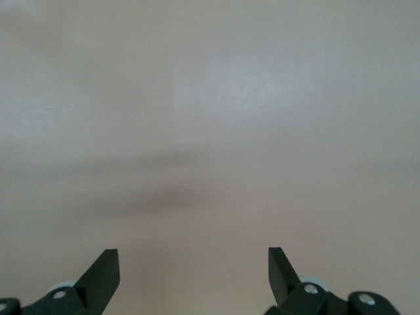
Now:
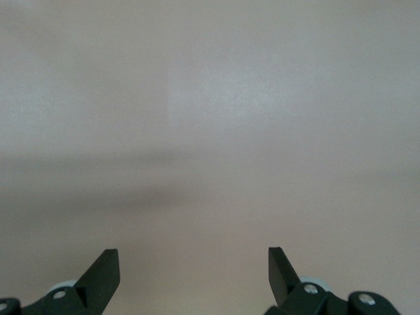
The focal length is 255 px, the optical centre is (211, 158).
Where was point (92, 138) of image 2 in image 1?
[100, 138]
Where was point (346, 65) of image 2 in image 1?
[357, 49]
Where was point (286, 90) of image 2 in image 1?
[294, 79]
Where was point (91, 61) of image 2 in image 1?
[95, 61]
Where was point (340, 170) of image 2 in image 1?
[355, 159]
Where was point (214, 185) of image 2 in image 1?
[224, 180]
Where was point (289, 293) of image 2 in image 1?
on the gripper
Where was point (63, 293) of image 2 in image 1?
on the gripper
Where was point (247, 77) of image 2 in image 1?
[252, 68]
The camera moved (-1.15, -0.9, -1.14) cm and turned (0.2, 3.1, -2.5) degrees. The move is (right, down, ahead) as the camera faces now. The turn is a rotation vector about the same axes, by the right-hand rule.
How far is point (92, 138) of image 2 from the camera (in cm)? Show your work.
In image 1: (100, 138)
Lens distortion: small
Without the rotation = (100, 138) rotated by (-0.2, -3.1, 2.5) degrees = (84, 133)
Shift in x = 84 − 92 = -8 px, too small to triangulate
Depth ≈ 57.3 cm
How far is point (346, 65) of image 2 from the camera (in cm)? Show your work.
In image 1: (357, 49)
Lens distortion: small
Without the rotation = (357, 49) rotated by (-0.2, -3.1, 2.5) degrees = (343, 59)
Shift in y = 59 − 65 = -6 px, too small to triangulate
Depth ≈ 57.8 cm
